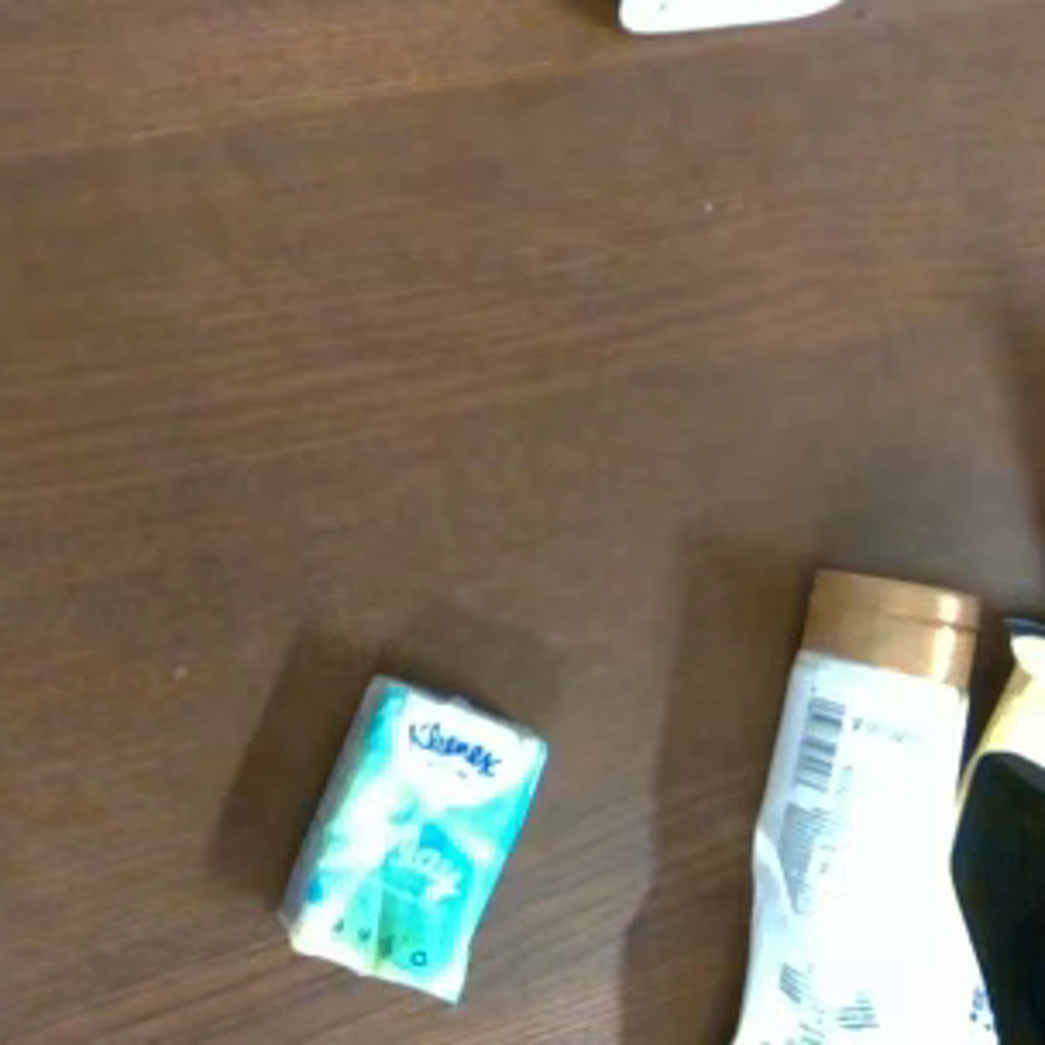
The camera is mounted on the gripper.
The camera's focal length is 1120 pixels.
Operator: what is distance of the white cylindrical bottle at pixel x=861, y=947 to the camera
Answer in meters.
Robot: 0.32 meters.
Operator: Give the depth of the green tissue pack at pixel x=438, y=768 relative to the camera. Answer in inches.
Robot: About 12 inches.
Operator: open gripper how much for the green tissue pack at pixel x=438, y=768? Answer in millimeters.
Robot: 52 millimeters, roughly.
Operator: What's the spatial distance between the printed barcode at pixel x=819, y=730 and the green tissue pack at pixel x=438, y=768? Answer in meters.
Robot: Just about 0.12 meters.
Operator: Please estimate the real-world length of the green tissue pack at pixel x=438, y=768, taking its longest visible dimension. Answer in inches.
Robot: Roughly 3 inches at its longest.
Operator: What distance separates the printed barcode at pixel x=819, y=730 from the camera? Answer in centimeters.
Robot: The depth is 34 centimeters.
